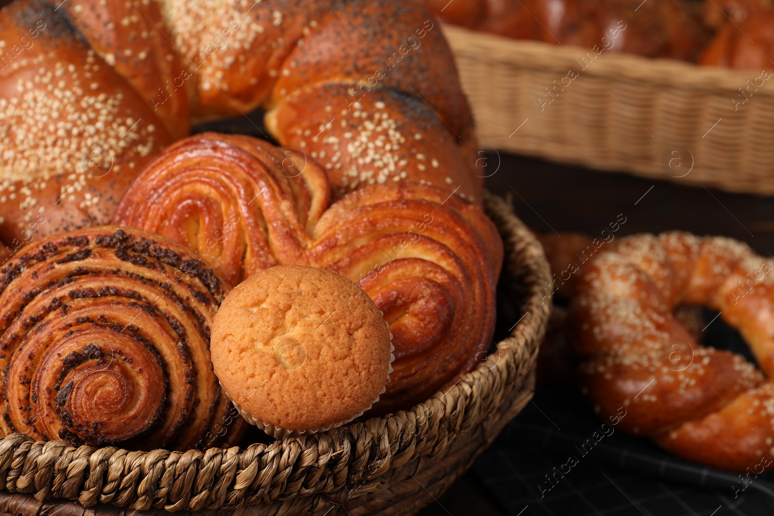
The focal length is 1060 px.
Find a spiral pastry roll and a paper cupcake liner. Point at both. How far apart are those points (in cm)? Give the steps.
Spiral pastry roll: at (344, 238), depth ≈ 38.0 cm
Paper cupcake liner: at (288, 433), depth ≈ 33.3 cm
Difference across the image ≈ 6.3 cm
Depth difference = 38.0 - 33.3 = 4.7 cm
Straight-line distance = √(difference across the image² + depth difference²) = √(6.3² + 4.7²) = 7.9 cm
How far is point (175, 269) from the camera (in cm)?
36.2
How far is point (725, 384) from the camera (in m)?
0.430
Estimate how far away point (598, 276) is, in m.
0.479
